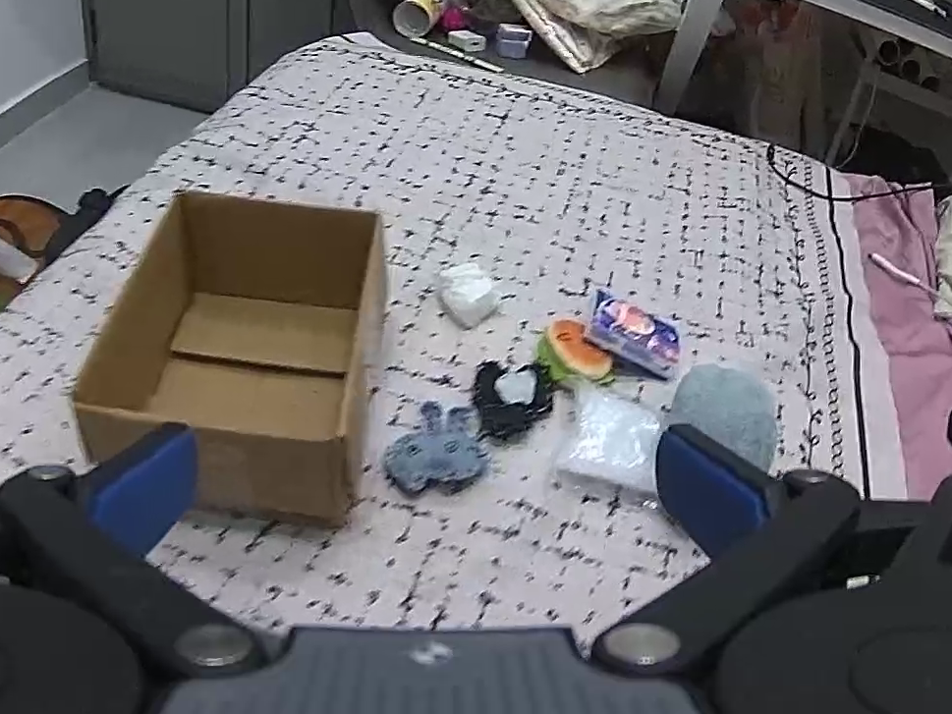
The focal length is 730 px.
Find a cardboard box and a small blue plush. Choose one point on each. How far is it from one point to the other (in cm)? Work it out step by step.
Cardboard box: pixel (243, 330), depth ≈ 53.1 cm
Small blue plush: pixel (439, 454), depth ≈ 44.2 cm
Difference across the image ≈ 16.0 cm
Depth difference = 53.1 - 44.2 = 8.9 cm
Total distance = √(difference across the image² + depth difference²) = √(16.0² + 8.9²) = 18.3 cm
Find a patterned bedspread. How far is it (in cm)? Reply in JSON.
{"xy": [571, 192], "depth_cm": 71.9}
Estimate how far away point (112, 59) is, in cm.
175.1
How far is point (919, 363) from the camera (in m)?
0.56
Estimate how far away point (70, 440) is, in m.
0.43
